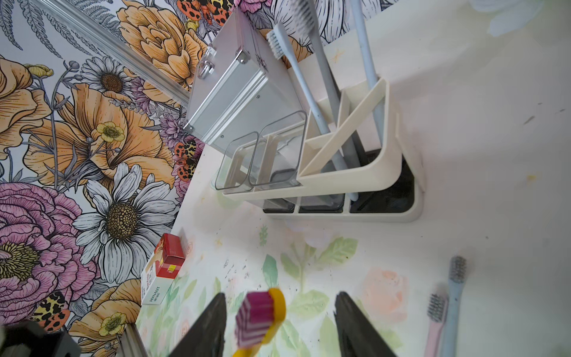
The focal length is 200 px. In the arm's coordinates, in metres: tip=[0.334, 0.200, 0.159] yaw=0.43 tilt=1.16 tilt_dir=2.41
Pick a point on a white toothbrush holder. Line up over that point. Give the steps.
White toothbrush holder: at (339, 182)
Going straight down, the gripper lands at: (281, 300)
Gap right in the image ≈ 0.014 m
Gap up in the image ≈ 0.081 m
Image right, in the arm's axes = (cos(yaw), sin(yaw)) = (cos(0.43), sin(0.43)) = (0.909, 0.417)
Image up, in the arm's axes = (-sin(yaw), cos(yaw)) = (-0.417, 0.909)
Move = gap right × image right + gap up × image up = 0.014 × (0.909, 0.417) + 0.081 × (-0.417, 0.909) = (-0.021, 0.079) m
Goal = tip + move = (0.334, 0.200) + (-0.021, 0.079) = (0.313, 0.279) m
Length of the move = √((-0.021)² + 0.079²) = 0.082 m
Lined up before moving (within 0.02 m)? 0.082 ≥ 0.02, so no
